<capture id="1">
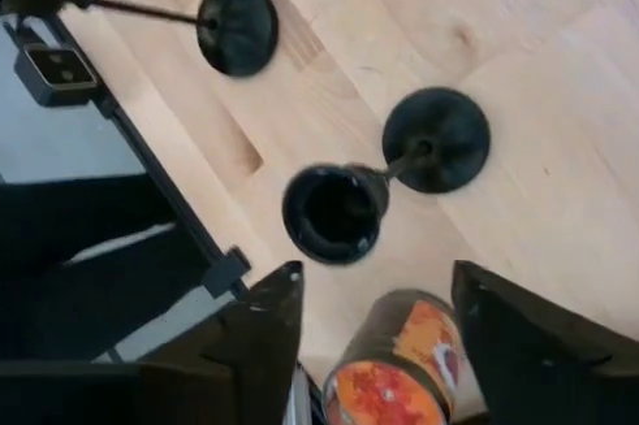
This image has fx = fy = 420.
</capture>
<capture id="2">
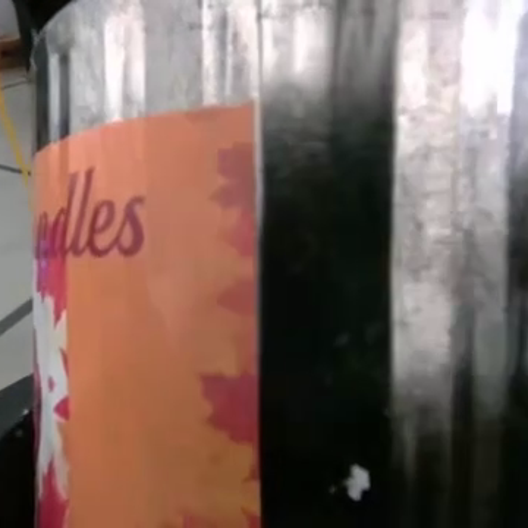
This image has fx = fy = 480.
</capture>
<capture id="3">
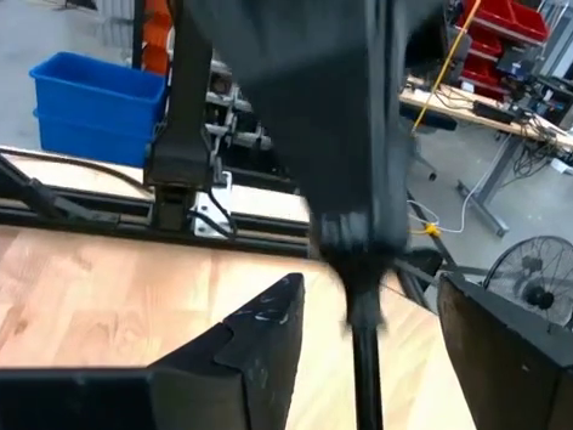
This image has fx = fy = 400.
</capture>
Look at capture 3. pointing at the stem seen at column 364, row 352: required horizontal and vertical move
Left 3 mm; down 1 mm
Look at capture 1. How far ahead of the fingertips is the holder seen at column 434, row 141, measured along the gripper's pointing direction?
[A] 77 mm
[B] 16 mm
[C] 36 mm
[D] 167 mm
D
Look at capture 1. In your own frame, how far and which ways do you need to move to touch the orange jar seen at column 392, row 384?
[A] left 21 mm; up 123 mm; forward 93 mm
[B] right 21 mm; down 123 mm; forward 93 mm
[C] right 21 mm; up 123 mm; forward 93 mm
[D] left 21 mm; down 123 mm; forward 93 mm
B
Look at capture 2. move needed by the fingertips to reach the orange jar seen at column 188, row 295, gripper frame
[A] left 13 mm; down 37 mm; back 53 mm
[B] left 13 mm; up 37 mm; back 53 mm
B
